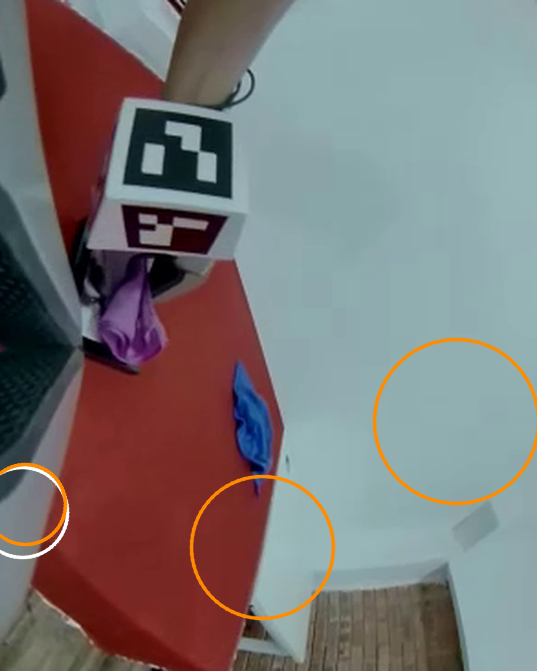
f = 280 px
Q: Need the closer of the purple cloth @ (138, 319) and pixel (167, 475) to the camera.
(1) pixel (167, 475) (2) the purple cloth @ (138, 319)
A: 2
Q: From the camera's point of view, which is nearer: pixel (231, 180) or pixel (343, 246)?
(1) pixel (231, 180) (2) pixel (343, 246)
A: 1
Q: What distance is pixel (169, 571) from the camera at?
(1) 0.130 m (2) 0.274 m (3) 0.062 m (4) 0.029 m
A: 2
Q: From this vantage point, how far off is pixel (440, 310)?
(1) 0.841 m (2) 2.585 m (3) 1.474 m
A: 1
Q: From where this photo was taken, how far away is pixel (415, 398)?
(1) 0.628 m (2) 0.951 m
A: 2
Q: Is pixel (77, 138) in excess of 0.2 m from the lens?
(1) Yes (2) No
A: 1
